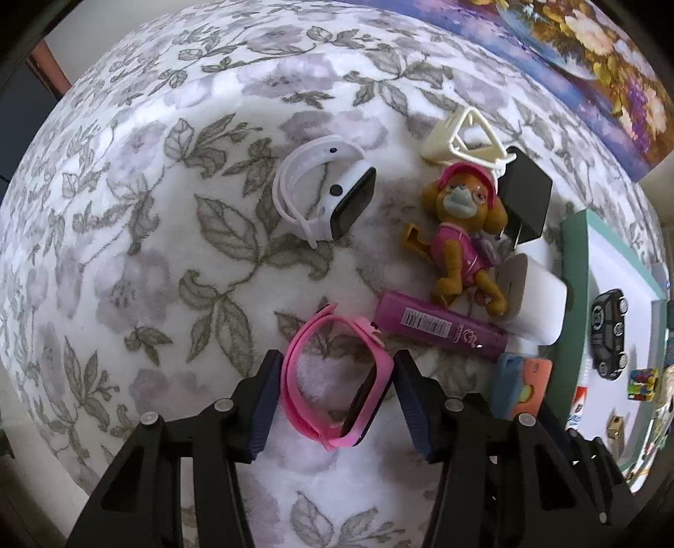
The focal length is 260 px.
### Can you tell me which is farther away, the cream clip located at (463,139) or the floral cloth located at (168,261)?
cream clip

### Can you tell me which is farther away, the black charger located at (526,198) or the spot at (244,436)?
black charger located at (526,198)

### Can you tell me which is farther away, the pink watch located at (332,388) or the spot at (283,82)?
spot at (283,82)

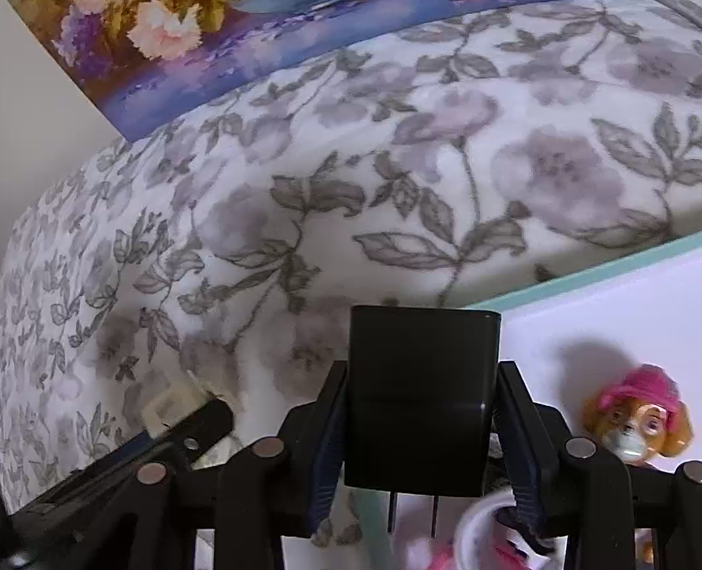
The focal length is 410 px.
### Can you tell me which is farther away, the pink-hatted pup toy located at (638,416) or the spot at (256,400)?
spot at (256,400)

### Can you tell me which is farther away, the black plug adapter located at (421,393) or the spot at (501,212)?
spot at (501,212)

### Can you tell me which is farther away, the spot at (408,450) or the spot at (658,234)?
spot at (658,234)

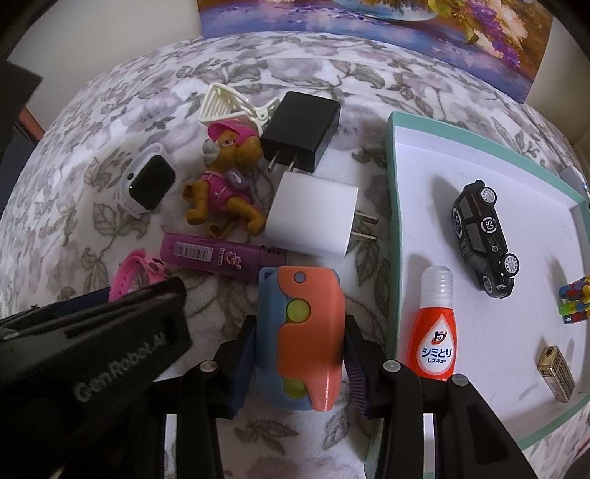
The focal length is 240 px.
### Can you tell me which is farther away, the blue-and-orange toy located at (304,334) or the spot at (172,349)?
blue-and-orange toy located at (304,334)

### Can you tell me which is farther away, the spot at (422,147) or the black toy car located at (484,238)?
spot at (422,147)

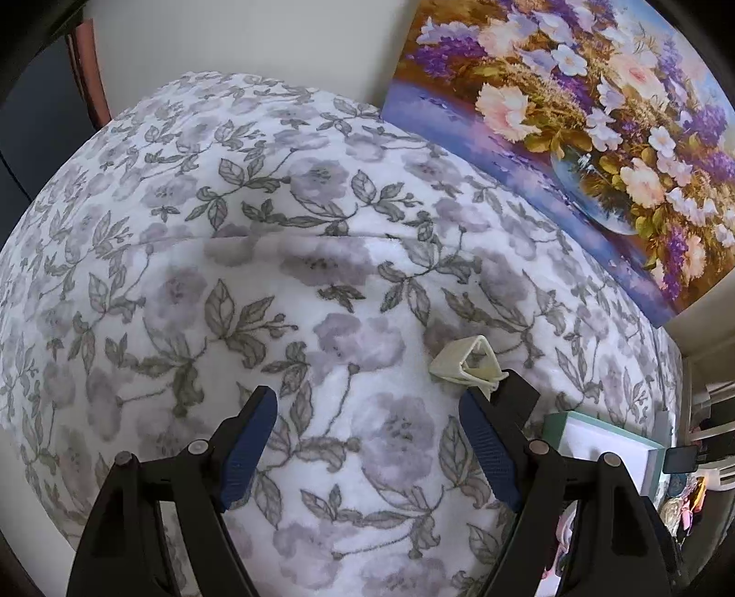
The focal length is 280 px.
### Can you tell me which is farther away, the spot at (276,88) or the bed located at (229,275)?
spot at (276,88)

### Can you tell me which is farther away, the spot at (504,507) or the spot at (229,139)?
spot at (229,139)

